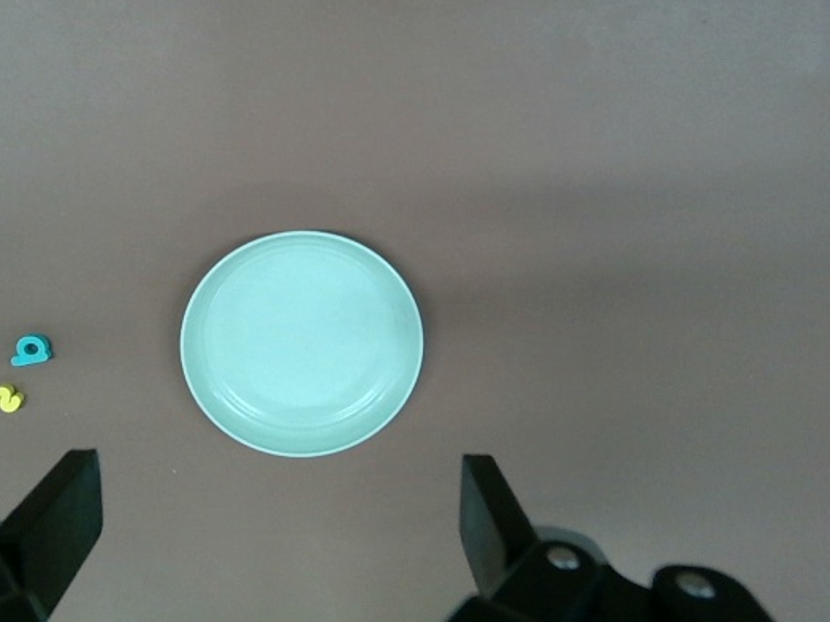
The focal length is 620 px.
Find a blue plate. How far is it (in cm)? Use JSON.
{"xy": [300, 344], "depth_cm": 52.2}
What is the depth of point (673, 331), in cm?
53.3
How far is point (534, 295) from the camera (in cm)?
52.2
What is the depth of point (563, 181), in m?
0.500
